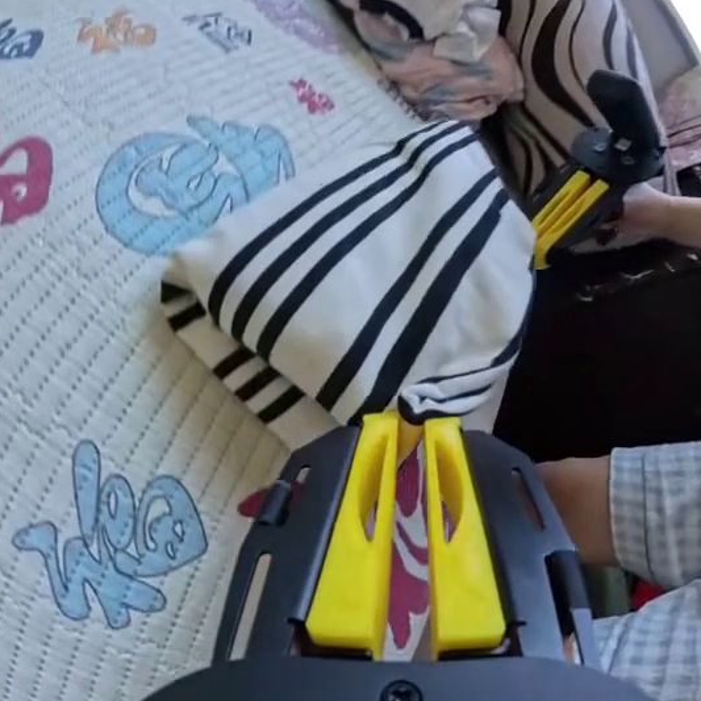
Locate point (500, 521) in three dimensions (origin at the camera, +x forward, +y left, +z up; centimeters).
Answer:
(7.2, -3.3, -3.8)

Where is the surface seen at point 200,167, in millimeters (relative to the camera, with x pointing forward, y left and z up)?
(197, 89, 107)

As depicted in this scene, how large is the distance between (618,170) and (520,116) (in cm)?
28.1

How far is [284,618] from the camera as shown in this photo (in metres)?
0.06

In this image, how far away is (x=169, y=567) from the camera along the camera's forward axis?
0.13 meters

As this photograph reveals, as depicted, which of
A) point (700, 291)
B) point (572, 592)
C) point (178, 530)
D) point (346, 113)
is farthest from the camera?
point (700, 291)

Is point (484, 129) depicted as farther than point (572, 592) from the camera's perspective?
Yes

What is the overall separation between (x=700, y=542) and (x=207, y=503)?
39.9cm

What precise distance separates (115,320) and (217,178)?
0.10m

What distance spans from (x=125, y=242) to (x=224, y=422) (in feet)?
0.33

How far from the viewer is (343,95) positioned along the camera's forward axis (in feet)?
1.00

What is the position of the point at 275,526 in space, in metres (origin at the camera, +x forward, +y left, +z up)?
(0.079, 0.019, -0.040)

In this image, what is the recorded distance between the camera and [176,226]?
0.18 metres

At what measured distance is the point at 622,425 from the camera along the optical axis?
0.60 metres

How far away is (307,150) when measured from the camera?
0.25m

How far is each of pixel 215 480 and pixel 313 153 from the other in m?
0.23

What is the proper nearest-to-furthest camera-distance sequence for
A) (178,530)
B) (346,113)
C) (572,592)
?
1. (572,592)
2. (178,530)
3. (346,113)

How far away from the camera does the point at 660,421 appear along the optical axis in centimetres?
56.4

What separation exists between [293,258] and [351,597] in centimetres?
12.7

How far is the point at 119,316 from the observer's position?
151mm

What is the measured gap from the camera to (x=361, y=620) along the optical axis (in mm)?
56

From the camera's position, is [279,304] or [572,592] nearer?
[572,592]

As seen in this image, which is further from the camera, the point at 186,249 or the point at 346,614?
the point at 186,249
